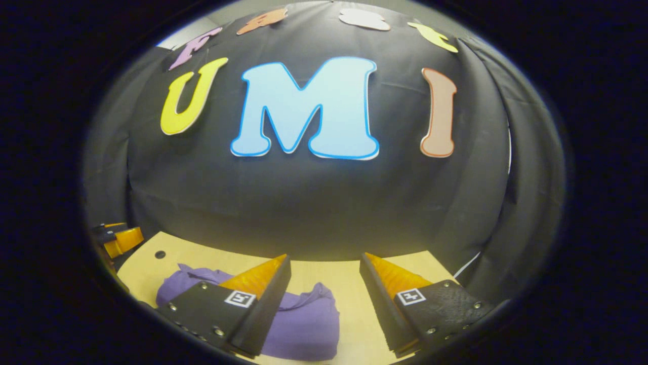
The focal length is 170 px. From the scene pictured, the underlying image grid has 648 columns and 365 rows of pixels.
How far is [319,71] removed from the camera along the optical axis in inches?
11.46

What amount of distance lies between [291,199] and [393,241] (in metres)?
0.333

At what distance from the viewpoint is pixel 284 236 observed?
418 mm

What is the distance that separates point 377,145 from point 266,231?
37.5cm

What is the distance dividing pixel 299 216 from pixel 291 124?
248mm

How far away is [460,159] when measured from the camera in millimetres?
367

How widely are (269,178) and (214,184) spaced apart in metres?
0.173

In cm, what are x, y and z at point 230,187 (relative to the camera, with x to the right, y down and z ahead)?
(-24.6, 0.4, 37.6)

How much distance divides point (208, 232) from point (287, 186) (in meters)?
0.345

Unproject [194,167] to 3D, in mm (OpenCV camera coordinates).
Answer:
(-378, -64, 360)

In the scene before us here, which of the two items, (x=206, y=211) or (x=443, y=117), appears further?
(x=206, y=211)

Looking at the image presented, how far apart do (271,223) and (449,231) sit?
0.587 meters

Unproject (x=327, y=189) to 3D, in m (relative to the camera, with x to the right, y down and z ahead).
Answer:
(0.007, 0.009, 0.376)

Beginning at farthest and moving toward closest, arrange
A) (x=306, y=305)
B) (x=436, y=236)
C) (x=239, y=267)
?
(x=436, y=236), (x=239, y=267), (x=306, y=305)

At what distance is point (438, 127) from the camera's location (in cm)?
32.9

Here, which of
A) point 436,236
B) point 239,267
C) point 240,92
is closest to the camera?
point 240,92

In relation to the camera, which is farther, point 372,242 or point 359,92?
point 372,242

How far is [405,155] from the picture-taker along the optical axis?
35.7 cm

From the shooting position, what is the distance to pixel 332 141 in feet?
1.090

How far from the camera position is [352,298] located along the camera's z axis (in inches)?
12.31

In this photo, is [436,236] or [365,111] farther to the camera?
[436,236]

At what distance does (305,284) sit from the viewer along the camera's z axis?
35.8 centimetres

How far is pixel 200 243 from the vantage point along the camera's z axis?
1.408 ft
